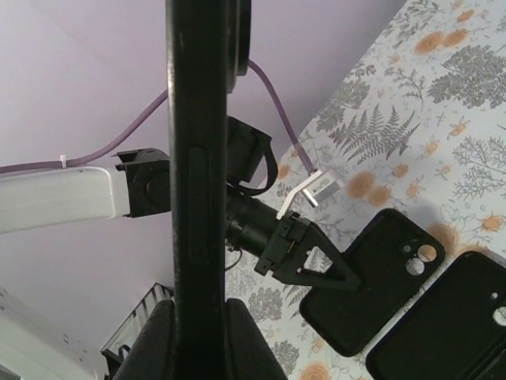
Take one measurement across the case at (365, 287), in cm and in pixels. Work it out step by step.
Actual span ≈ 15.7 cm
Edges: (323, 337), (419, 227)
Apparent span = √((419 − 323)² + (337 − 227)²) = 146 px
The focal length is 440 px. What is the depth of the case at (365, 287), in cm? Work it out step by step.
Distance from the camera = focal length × actual span ÷ apparent span = 440 × 15.7 ÷ 146 = 47.3 cm
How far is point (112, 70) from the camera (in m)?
0.715
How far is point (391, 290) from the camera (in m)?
0.452
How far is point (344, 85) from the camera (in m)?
0.743
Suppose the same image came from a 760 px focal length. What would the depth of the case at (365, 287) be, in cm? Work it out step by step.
Distance from the camera = focal length × actual span ÷ apparent span = 760 × 15.7 ÷ 146 = 81.7 cm
